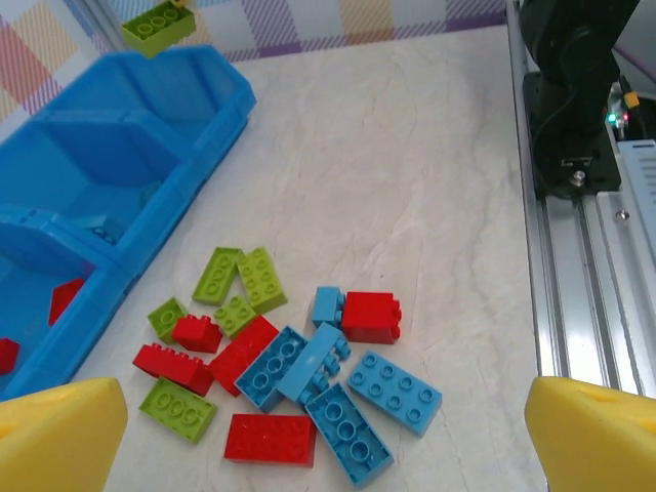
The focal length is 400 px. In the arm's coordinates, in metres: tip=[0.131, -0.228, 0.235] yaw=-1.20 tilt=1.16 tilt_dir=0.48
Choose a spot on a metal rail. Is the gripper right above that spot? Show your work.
Metal rail: pixel (574, 205)
Going straight down, the gripper lands: below the picture
Gap right in the picture ≈ 0.187 m
Gap up in the picture ≈ 0.234 m
Picture right, in the arm's axes = (cos(yaw), sin(yaw)) = (cos(-1.20), sin(-1.20)) = (0.362, -0.932)
Picture up, in the arm's axes = (-sin(yaw), cos(yaw)) = (0.932, 0.362)
Move = gap right × picture right + gap up × picture up = 0.187 × (0.362, -0.932) + 0.234 × (0.932, 0.362) = (0.286, -0.090) m
Target = tip + move = (0.131, -0.228) + (0.286, -0.090) = (0.417, -0.318) m
Length of the move = √(0.286² + (-0.090)²) = 0.300 m
Lined up (within 0.02 m)? 0.300 ≥ 0.02, so no
